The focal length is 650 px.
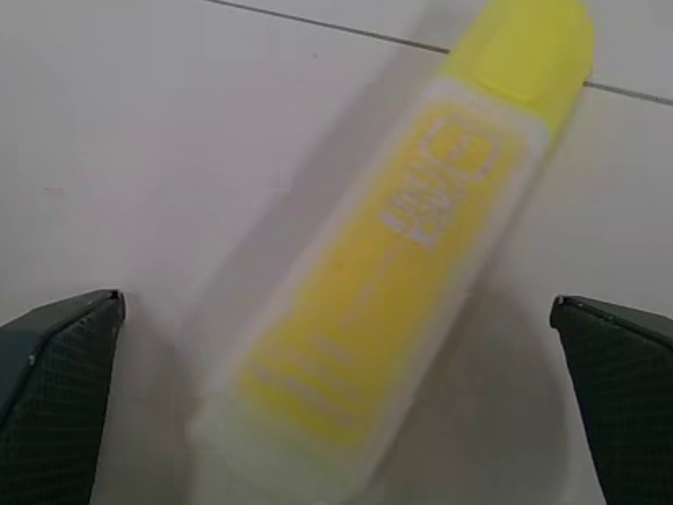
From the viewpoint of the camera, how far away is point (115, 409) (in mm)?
92

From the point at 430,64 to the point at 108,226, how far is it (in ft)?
0.242

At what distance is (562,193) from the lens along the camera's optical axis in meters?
0.126

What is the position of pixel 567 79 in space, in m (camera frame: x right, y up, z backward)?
(0.041, 0.031, -0.122)

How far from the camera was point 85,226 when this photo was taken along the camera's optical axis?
10.6cm

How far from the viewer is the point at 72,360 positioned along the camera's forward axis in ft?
0.249

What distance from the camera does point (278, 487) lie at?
0.268ft

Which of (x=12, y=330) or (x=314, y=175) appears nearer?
(x=12, y=330)

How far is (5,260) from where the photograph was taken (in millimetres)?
101

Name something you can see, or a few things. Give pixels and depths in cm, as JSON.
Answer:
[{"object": "highlighter", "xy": [402, 242], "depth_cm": 9.5}]

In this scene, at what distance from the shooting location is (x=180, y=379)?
0.318ft

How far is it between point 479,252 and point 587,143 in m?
0.046

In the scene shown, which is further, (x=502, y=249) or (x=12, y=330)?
(x=502, y=249)

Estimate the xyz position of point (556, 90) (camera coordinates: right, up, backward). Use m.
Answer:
(0.038, 0.029, -0.119)

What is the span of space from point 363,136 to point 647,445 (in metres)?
0.073

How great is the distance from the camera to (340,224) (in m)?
0.097
